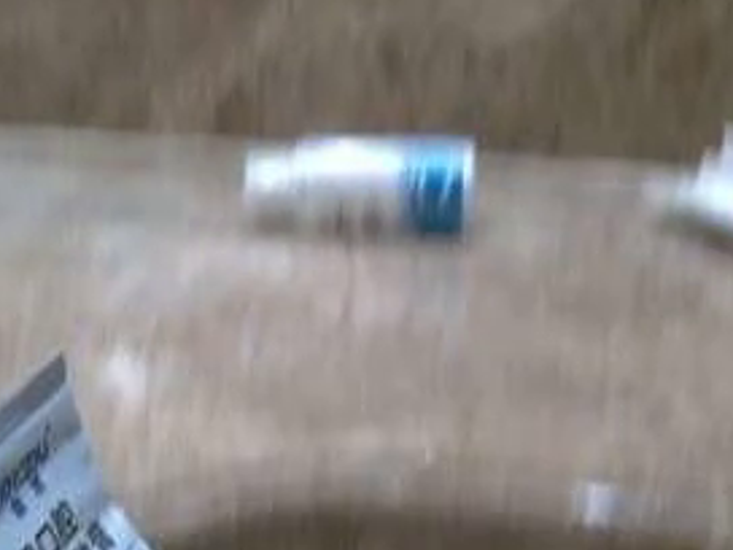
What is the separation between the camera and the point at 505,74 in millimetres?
656

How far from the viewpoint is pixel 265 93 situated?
0.70 meters

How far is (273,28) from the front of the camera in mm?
689

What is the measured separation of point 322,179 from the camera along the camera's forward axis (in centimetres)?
53.9

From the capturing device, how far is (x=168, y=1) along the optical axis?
0.70 meters

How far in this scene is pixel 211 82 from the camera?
706 mm

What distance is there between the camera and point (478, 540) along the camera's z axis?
32.1cm

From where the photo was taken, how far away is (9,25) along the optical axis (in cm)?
73.5

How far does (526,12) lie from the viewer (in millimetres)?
645
